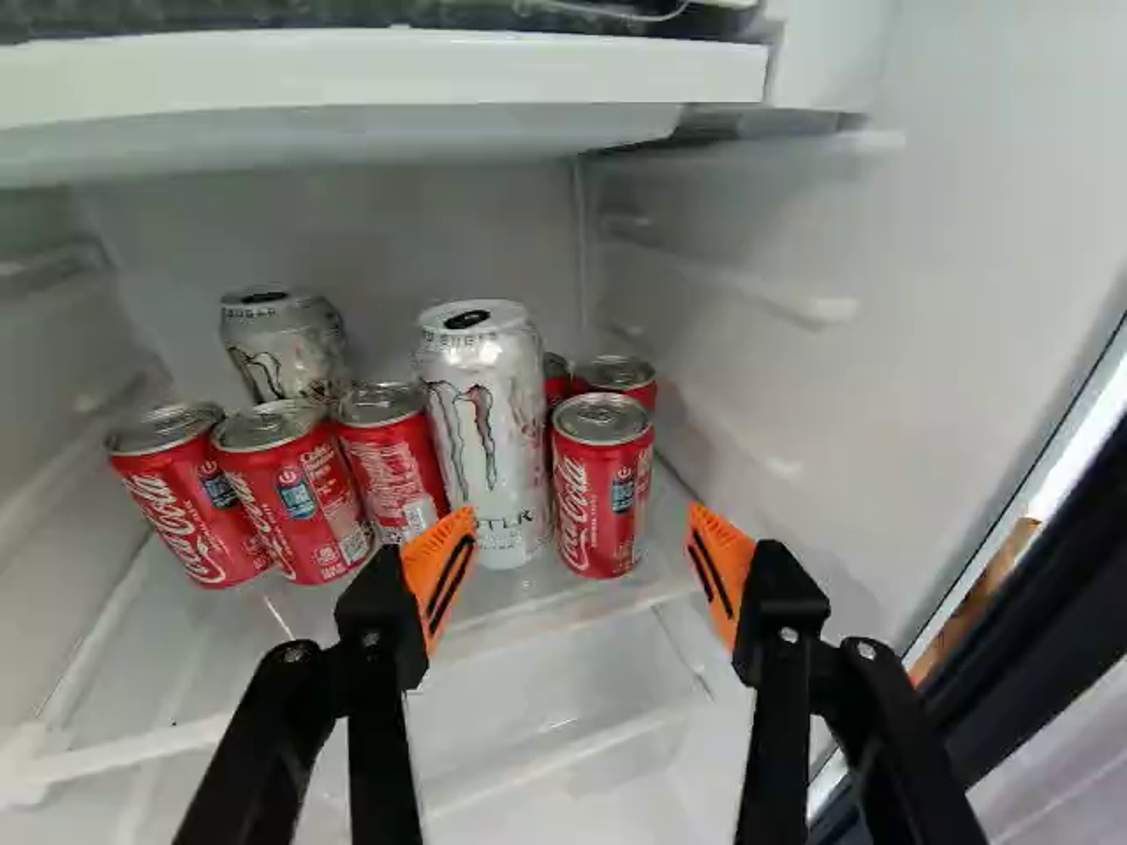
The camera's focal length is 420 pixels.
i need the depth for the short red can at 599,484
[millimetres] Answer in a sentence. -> The camera is separated from the short red can at 599,484 by 220 mm.
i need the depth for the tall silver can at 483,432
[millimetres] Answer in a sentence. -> The camera is separated from the tall silver can at 483,432 by 214 mm.
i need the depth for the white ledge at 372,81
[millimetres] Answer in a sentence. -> The camera is separated from the white ledge at 372,81 by 109 mm.
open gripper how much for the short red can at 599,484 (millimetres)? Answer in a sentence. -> The short red can at 599,484 measures 53 mm across.
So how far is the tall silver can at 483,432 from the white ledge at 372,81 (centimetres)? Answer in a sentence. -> A straight line from the tall silver can at 483,432 to the white ledge at 372,81 would be 13.9 cm long.
